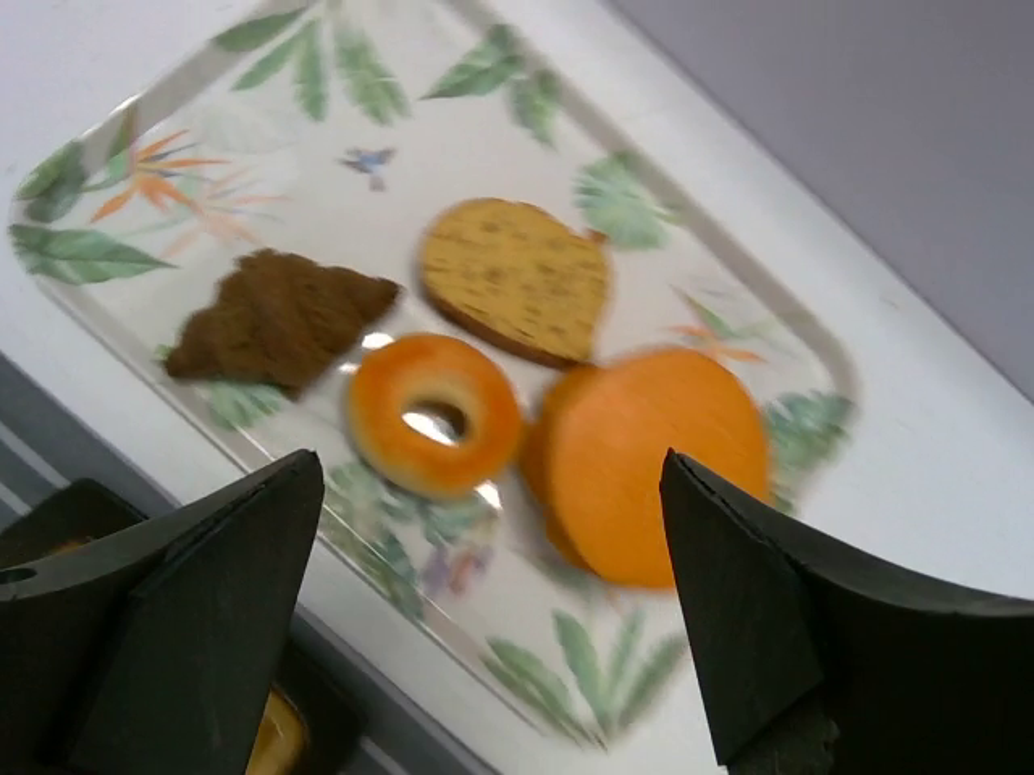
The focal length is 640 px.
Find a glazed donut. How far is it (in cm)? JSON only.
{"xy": [433, 412], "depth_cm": 34.0}
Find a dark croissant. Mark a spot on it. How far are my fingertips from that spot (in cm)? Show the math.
Where the fingertips would meet: at (490, 467), depth ≈ 14.9 cm
Dark croissant: at (277, 320), depth ≈ 30.5 cm
Ahead = object depth - fingertip depth = 30.5 - 14.9 = 15.6 cm
Right of the fingertips ≈ -11.0 cm
Down from the fingertips ≈ -5.4 cm
Distance = sqrt(ahead^2 + right^2 + down^2) = sqrt(15.6^2 + (-11.0)^2 + (-5.4)^2) = 19.8 cm
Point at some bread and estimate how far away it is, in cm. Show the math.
Position in the image: (517, 280)
Edges: (422, 236), (605, 314)
Span in the image = sqrt((605 - 422)^2 + (314 - 236)^2) = 199 px
True span ≈ 11.3 cm
Distance = focal length * true span / span in the image = 640 * 11.3 / 199 = 36.3 cm
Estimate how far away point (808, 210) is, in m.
0.449
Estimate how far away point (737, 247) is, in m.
0.417
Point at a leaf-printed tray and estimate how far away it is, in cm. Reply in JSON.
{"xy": [147, 146], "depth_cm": 35.8}
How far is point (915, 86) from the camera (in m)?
0.356
